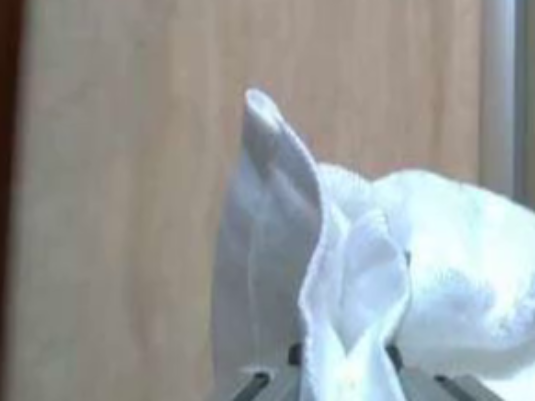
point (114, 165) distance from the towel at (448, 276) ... 250 millimetres
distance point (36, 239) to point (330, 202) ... 228 millimetres
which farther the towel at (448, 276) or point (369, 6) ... point (369, 6)
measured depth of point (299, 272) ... 205 millimetres
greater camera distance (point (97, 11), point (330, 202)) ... point (97, 11)
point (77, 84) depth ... 377 millimetres
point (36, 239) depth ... 362 millimetres
